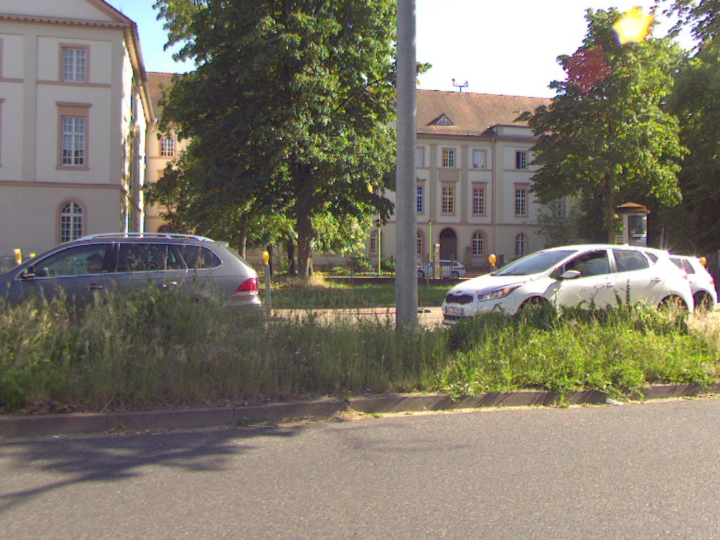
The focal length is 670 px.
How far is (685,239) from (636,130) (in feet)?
44.4

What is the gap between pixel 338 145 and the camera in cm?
2379

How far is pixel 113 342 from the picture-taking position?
19.3 ft

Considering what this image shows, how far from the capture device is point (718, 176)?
3994 centimetres

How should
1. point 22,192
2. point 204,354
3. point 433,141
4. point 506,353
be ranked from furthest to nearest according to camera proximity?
point 433,141, point 22,192, point 506,353, point 204,354

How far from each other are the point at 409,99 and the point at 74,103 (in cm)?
2985

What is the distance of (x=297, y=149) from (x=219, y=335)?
2289 cm

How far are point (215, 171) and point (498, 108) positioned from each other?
50946 millimetres

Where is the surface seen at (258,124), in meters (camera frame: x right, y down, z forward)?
(-3.59, -4.91, 23.40)

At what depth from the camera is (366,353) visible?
6.74 metres

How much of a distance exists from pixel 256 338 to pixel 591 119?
25535 millimetres

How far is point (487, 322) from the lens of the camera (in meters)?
7.32

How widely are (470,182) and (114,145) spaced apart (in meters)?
39.1

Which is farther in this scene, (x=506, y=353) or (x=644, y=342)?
(x=644, y=342)

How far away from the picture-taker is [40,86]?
32.1 m

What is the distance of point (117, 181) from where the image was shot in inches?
1303

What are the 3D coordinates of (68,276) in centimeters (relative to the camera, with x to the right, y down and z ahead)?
(-359, 8, 809)

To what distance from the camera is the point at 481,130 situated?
64.5 meters

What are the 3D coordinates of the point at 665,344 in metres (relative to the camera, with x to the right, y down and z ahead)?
(3.43, 0.81, 7.82)

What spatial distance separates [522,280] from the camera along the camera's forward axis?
10.3 meters

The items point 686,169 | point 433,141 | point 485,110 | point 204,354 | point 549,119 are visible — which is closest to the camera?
point 204,354

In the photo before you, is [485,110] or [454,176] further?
[485,110]

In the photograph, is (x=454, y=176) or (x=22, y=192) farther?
(x=454, y=176)
